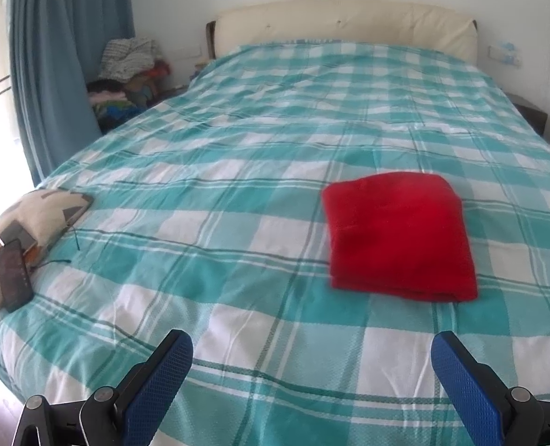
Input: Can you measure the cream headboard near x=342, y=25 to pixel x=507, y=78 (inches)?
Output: The distance from the cream headboard near x=342, y=25 to pixel x=507, y=78 is 45.1 inches.
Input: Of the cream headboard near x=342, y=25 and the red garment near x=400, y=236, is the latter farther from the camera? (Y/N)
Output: N
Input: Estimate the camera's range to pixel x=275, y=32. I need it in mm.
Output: From the viewpoint of this photo, pixel x=275, y=32 is 1457 millimetres away.
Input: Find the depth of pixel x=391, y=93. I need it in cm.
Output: Pixel x=391, y=93 lies at roughly 99.5 centimetres from the camera.
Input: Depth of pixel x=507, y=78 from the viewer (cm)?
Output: The z-distance from the camera to pixel x=507, y=78 is 125.3 centimetres.
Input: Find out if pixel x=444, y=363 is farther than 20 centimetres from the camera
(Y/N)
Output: N
